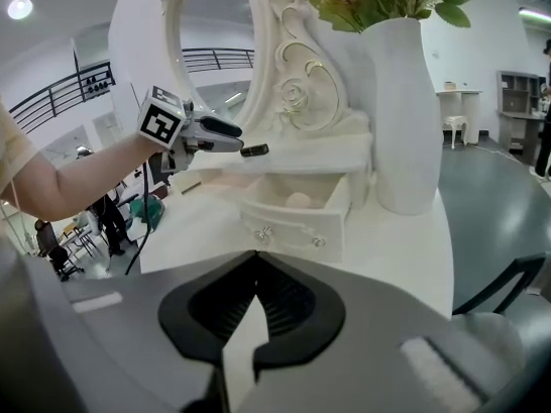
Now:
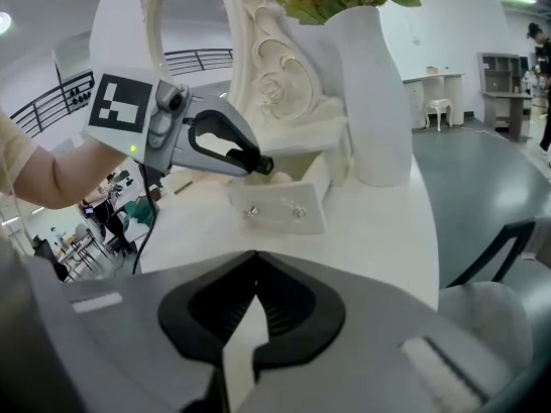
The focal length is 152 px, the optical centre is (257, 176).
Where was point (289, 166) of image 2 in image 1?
[308, 185]
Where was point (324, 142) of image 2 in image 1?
[349, 164]
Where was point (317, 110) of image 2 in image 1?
[340, 123]
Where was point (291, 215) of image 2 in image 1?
[309, 242]
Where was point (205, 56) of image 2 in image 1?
[223, 55]
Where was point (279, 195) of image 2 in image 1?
[297, 220]
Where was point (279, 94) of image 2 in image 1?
[301, 102]
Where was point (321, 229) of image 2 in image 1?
[338, 258]
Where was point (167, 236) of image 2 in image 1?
[170, 240]
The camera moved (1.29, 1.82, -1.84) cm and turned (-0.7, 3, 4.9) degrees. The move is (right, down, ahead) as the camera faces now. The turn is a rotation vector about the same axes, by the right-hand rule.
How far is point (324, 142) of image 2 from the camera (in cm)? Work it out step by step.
Match in image 1: (349, 164)
Lens distortion: too large to triangulate
Depth by eye ≈ 18.8 cm
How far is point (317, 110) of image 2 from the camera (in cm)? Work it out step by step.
Match in image 1: (340, 123)
Lens distortion: too large to triangulate
Depth by eye ≈ 27.9 cm
